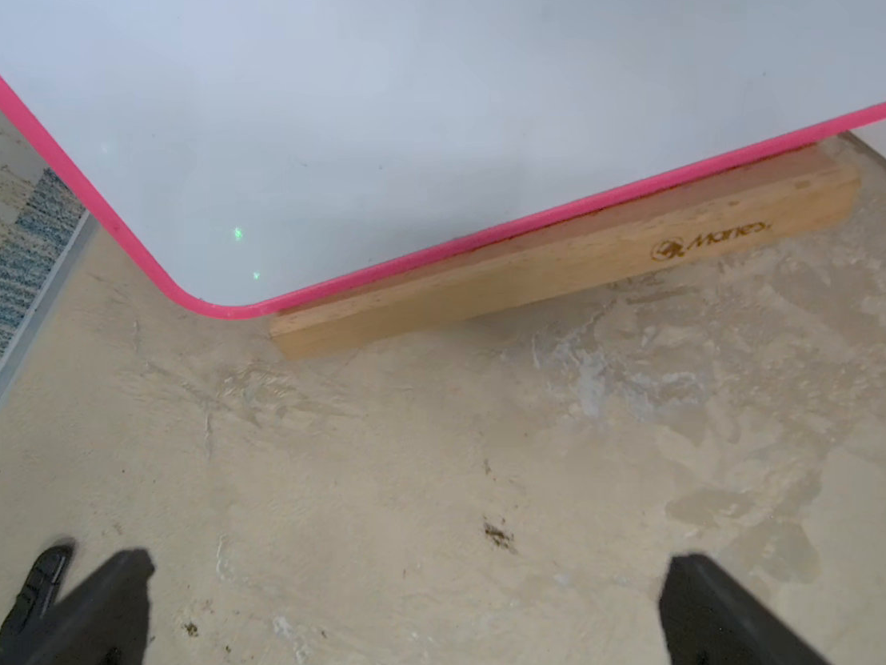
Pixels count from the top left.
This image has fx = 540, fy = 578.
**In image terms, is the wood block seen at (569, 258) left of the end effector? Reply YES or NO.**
NO.

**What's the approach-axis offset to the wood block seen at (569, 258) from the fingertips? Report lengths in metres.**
0.094 m.

